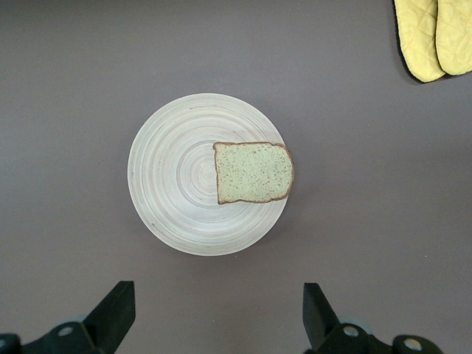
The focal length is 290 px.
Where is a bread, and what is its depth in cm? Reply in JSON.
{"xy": [254, 171], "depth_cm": 51.0}
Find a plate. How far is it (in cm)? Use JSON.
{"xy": [171, 164], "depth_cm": 54.0}
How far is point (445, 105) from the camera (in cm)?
53.1
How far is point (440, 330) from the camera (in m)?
0.595
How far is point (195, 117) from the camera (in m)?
0.519
